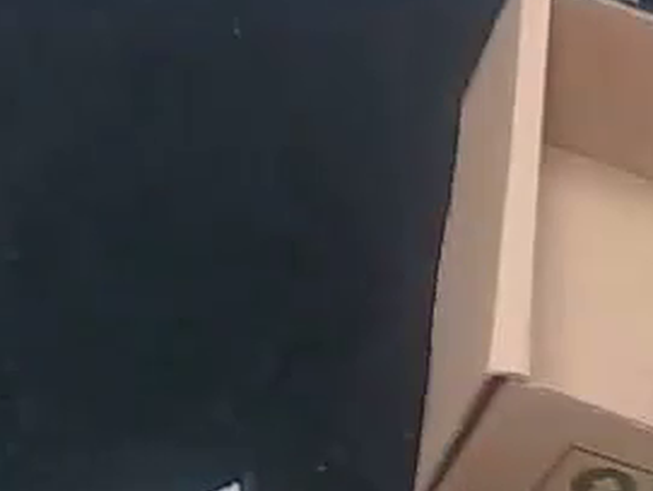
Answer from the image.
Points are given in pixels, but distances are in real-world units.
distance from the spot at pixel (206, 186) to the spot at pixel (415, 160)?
67 mm.
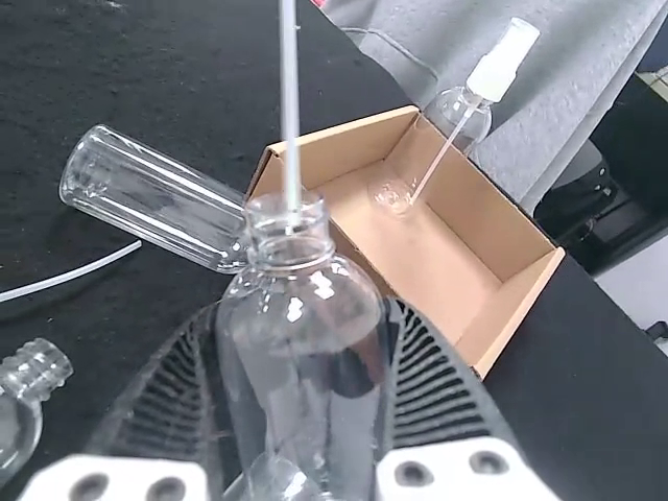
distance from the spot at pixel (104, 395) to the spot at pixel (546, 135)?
522 mm.
